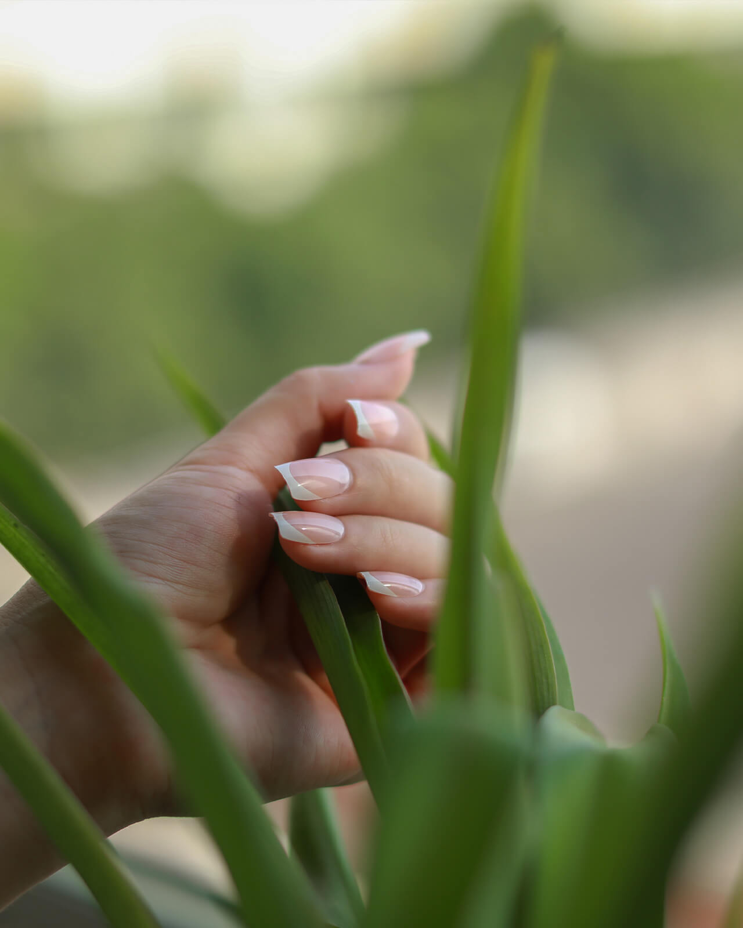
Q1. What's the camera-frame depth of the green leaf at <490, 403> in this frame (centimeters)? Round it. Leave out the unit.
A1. 24

